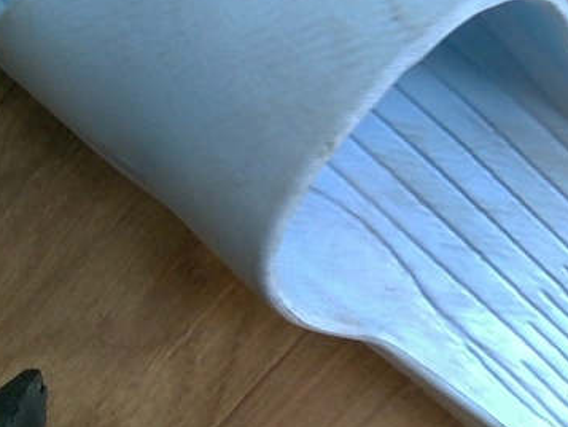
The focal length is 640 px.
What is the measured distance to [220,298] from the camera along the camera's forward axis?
0.568 feet

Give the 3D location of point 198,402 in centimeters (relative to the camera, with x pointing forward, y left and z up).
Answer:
(17.4, 2.4, -5.3)

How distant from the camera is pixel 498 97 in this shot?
16.0 cm

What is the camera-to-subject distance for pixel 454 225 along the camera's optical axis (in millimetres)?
160

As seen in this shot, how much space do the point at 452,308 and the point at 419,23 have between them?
0.078m

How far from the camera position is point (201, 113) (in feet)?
0.373

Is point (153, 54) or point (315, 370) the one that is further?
point (315, 370)

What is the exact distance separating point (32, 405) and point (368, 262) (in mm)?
88

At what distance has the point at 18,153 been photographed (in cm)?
16.8

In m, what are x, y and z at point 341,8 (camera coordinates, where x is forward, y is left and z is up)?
(0.108, -0.009, 0.034)

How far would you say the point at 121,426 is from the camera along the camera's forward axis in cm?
17.3

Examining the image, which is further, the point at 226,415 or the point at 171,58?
the point at 226,415

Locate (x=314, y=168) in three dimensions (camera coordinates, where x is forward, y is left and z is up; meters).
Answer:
(0.104, -0.005, 0.007)

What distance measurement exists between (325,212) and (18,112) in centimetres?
8.6

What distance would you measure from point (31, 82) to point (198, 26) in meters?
0.046

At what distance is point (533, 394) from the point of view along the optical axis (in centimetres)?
16.0

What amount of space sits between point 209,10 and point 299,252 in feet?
0.194

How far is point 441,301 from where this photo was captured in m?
0.157

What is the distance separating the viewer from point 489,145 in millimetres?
161

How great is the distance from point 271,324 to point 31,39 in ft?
0.307
